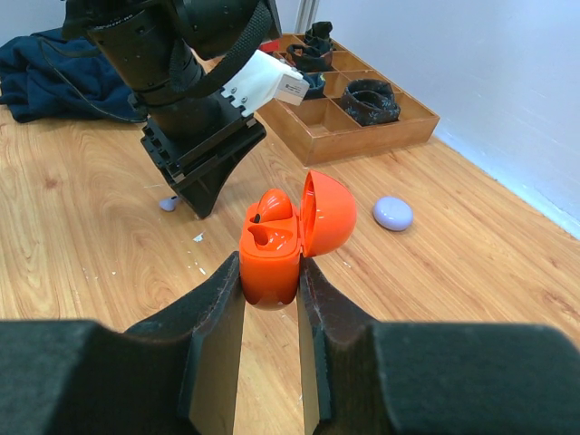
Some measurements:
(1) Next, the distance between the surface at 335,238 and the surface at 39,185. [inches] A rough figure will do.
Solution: 15in
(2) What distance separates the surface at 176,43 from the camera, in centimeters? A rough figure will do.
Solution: 24cm
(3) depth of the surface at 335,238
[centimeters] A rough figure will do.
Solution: 11cm
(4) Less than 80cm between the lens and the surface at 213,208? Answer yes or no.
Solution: Yes
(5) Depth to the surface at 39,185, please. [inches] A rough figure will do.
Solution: 15in
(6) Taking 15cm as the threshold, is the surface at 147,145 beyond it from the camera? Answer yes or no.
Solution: Yes
